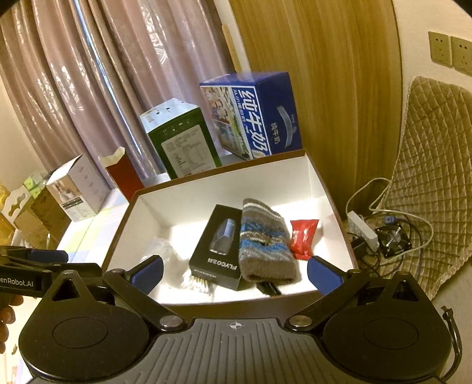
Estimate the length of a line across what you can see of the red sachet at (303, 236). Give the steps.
Actual size ≈ 6.5 cm
Opposite edges: (302, 259), (304, 219)
Size in the image = √((304 - 302)² + (259 - 219)²) = 40 px
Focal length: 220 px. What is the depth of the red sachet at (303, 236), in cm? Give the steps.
Depth = focal length × actual size / size in the image = 220 × 6.5 / 40 = 35.8 cm
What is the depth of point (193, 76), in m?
1.197
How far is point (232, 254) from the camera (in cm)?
32.6
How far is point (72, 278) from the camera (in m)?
0.067
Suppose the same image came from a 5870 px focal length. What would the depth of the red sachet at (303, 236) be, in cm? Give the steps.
Depth = focal length × actual size / size in the image = 5870 × 6.5 / 40 = 953.9 cm
